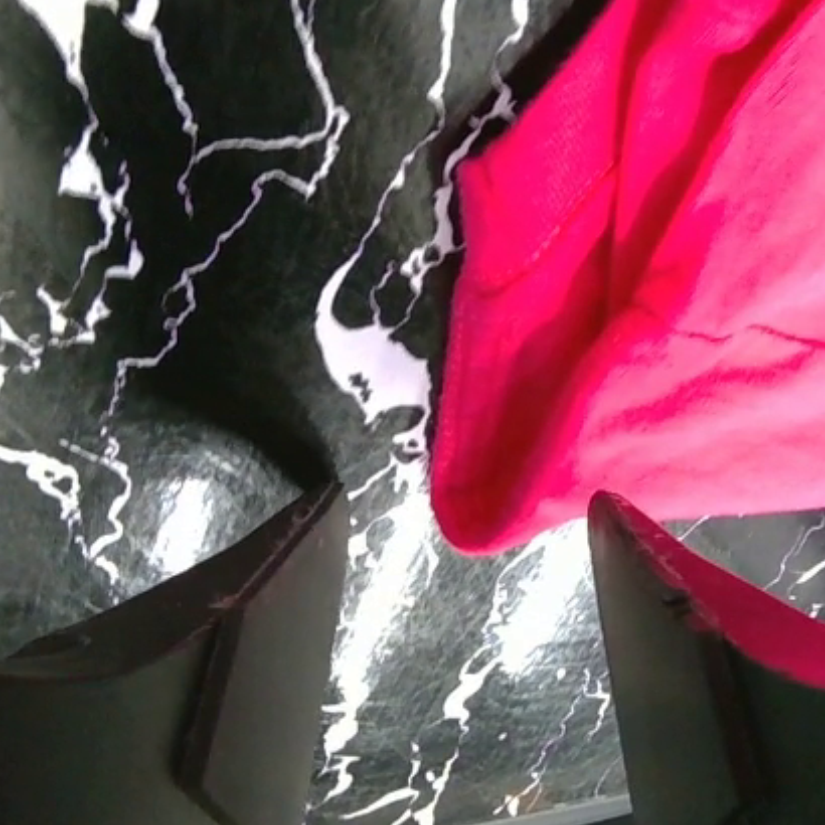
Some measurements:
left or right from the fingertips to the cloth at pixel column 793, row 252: Right
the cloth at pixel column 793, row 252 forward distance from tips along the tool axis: 24 millimetres
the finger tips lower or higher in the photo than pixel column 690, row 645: Higher
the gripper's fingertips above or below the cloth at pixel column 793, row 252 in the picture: Below
